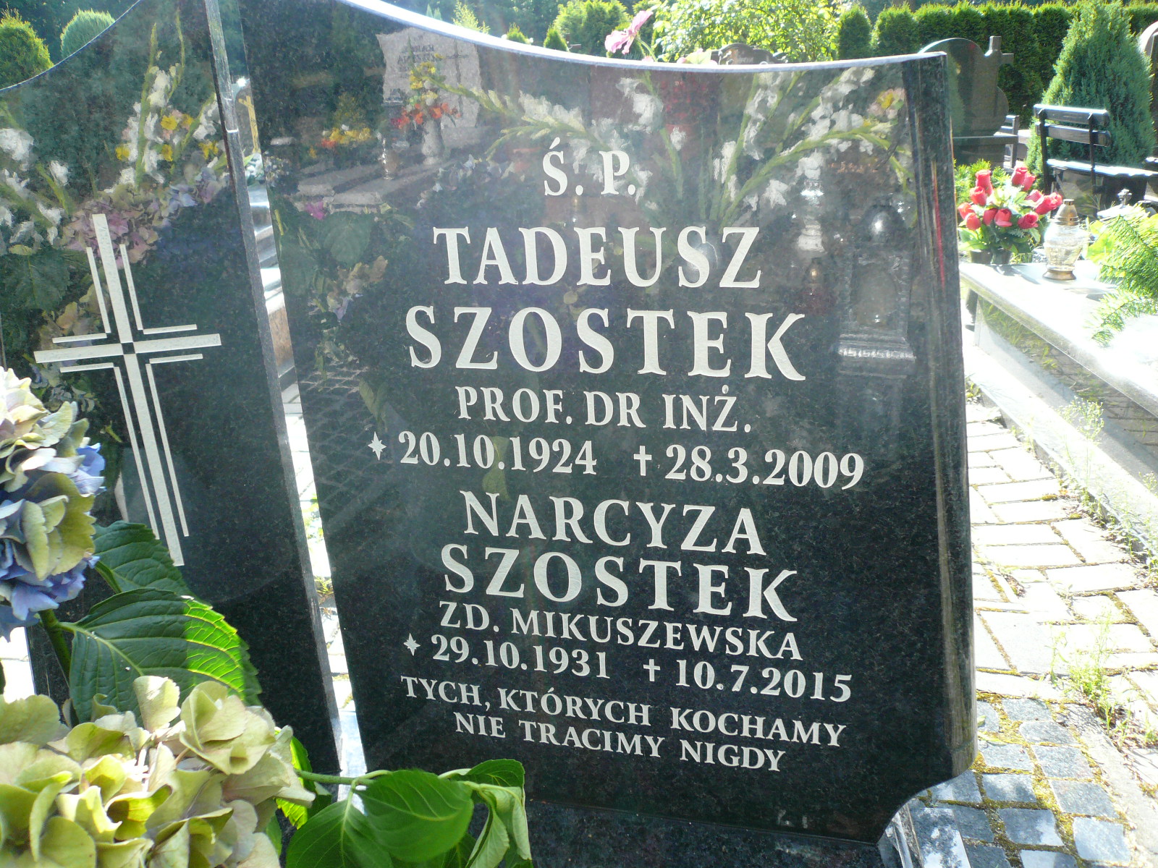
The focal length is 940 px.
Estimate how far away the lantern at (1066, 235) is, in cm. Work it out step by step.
Opposite edges: (1073, 202), (1045, 277)
Actual size ≈ 26.1 cm
Size in pixels = √((1073 - 1045)² + (277 - 202)²) = 80 px
Distance from the camera = focal length × actual size / size in pixels = 940 × 26.1 / 80 = 306.7 cm
